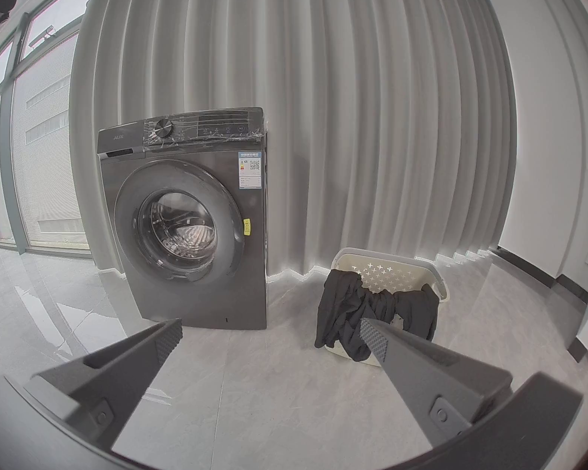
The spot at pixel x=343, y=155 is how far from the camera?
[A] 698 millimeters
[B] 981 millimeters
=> [B] 981 millimeters
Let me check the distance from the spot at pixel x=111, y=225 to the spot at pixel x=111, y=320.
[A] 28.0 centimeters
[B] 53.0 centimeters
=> [B] 53.0 centimeters
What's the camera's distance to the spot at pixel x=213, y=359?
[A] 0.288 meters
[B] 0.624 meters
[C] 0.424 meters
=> [B] 0.624 meters
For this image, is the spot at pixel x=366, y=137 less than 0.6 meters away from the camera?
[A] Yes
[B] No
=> [B] No
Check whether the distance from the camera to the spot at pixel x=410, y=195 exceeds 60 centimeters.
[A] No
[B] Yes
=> [B] Yes
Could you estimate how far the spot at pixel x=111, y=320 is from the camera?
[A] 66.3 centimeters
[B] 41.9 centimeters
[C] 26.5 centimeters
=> [A] 66.3 centimeters
